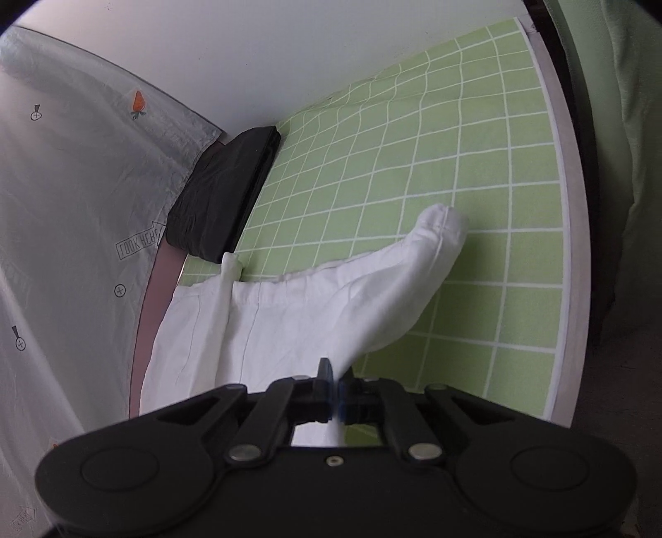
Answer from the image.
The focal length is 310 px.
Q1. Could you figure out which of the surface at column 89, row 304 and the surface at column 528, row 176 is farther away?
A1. the surface at column 89, row 304

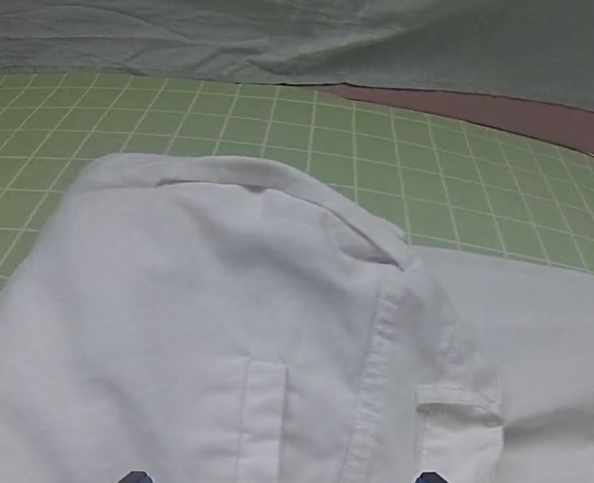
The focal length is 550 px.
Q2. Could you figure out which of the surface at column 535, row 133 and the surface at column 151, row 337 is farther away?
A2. the surface at column 535, row 133

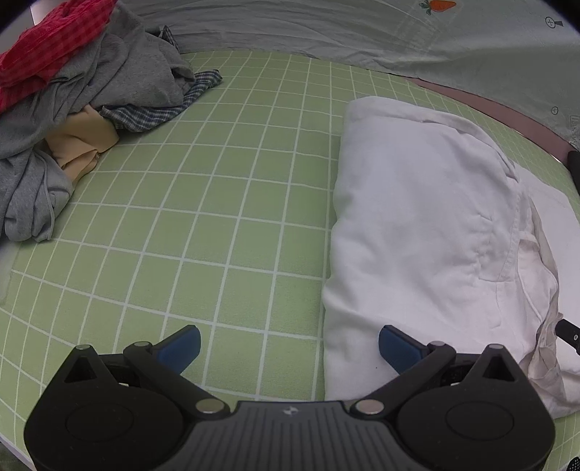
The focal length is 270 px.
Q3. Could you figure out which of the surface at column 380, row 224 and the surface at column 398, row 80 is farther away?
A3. the surface at column 398, row 80

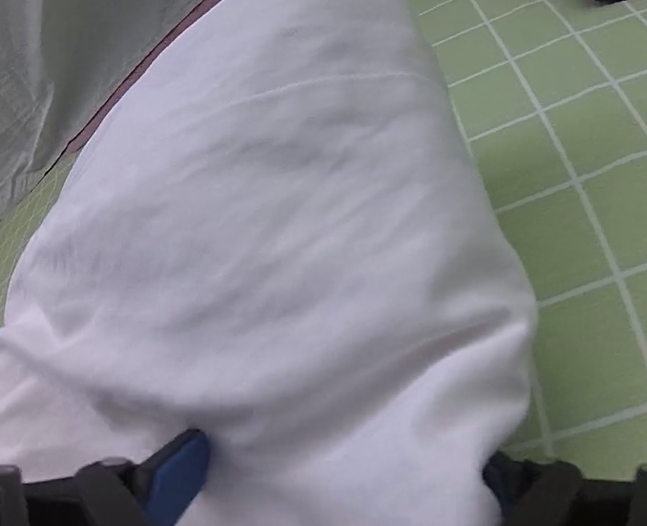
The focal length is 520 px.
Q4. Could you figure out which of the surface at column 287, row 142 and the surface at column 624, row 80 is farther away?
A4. the surface at column 624, row 80

